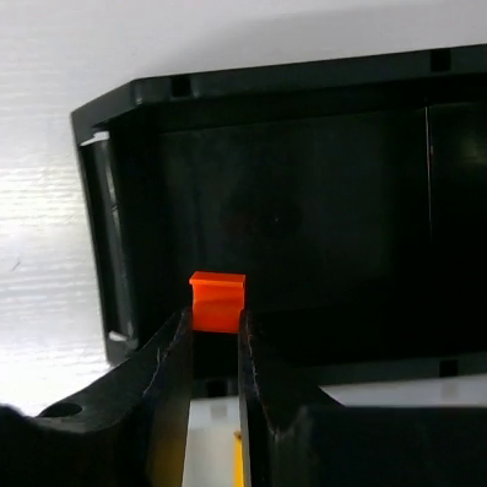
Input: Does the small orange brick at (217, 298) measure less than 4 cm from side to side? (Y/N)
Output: Y
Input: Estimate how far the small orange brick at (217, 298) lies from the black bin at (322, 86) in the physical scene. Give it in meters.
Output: about 0.085 m
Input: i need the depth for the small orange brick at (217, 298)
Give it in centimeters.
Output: about 14.3 cm
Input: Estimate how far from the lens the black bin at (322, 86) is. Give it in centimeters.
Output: about 16.9 cm
